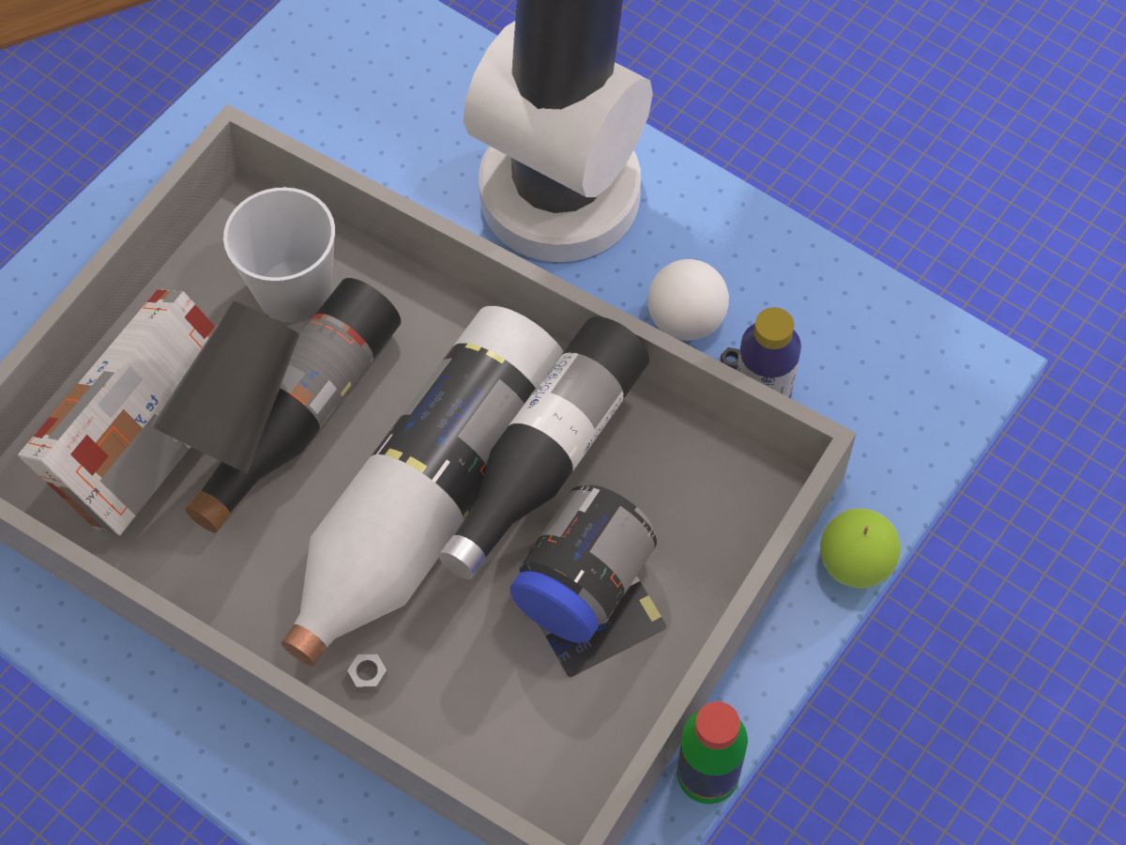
Tell me how far into the scene the bottle near column 771, row 350 sits, measured from the camera. 1.45 m.
Tell me how far into the scene the jar near column 584, row 562 sits, measured from the camera. 1.38 m.
Tell me how far into the scene the cup near column 231, row 387 sits, measured from the camera. 1.39 m.
Tell me how far into the scene pixel column 856, row 640 sits, measured from the camera. 2.10 m.
Tell me how far into the scene pixel column 138, row 545 sits, measured from the camera. 1.47 m.
